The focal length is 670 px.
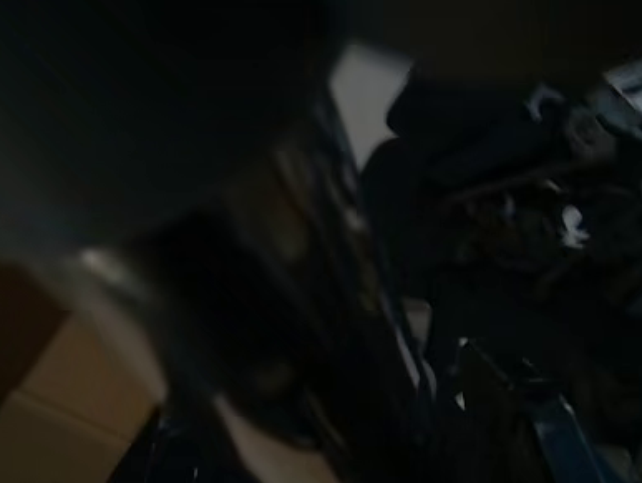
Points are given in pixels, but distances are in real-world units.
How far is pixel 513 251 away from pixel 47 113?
2.612ft

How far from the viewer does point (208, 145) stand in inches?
3.08

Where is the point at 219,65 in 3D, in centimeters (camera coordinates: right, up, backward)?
(-1.1, 1.8, -7.3)

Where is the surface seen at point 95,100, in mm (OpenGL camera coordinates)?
(-24, 15, -72)

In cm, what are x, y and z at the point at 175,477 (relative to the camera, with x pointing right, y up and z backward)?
(-1.7, -2.8, -7.8)

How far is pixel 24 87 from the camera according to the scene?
0.068 meters

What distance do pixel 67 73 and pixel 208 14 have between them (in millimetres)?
15

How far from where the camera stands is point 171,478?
0.078 m

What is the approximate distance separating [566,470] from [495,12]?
5.3 centimetres

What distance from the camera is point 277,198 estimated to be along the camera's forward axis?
3.36 inches

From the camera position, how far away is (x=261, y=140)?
7.9 cm

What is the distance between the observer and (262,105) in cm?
7.6

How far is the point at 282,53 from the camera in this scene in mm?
74

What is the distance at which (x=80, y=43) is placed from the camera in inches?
2.66

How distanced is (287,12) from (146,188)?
0.085ft

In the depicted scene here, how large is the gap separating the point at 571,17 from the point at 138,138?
0.171 feet

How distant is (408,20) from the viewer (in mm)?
77
